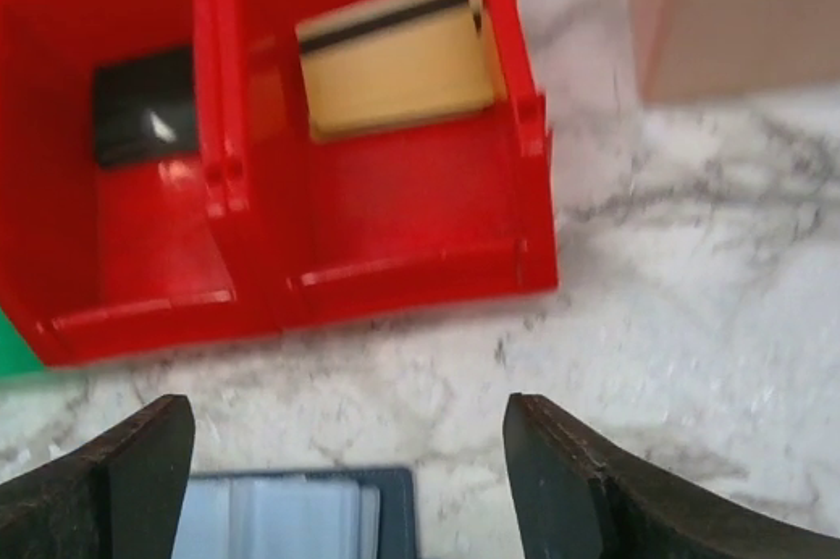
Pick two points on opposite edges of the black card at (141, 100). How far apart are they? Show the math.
Physical span ~ 5.6 cm
Endpoints: (134, 58), (153, 160)
Span in the image = sqrt((153 - 134)**2 + (160 - 58)**2) = 104 px
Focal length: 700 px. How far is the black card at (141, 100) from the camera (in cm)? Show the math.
Distance = focal length * physical span / span in the image = 700 * 5.6 / 104 = 37.7 cm
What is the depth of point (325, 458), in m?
0.325
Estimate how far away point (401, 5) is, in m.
0.334
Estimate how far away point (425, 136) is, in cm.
33.7
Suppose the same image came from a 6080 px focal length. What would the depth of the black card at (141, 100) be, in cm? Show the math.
Distance = focal length * physical span / span in the image = 6080 * 5.6 / 104 = 327.4 cm
